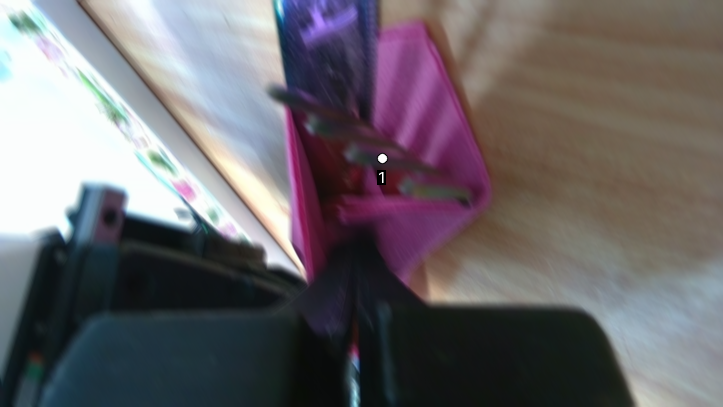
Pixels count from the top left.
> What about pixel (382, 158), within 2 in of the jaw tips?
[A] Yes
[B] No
[B] No
